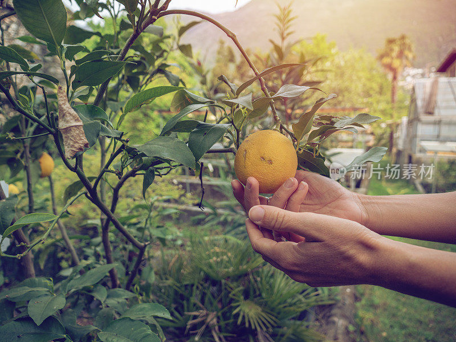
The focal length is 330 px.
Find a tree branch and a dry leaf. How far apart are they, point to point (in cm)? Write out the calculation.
Tree branch: at (239, 47), depth ≈ 42.7 cm
Dry leaf: at (70, 126), depth ≈ 34.8 cm
Offset in the image plane ≈ 21.6 cm
Depth offset = 42.7 − 34.8 = 7.9 cm
Distance = √(offset in the image plane² + depth offset²) = √(21.6² + 7.9²) = 23.0 cm
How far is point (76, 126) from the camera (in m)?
0.348
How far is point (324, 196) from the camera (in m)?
0.631
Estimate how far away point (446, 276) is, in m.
0.425
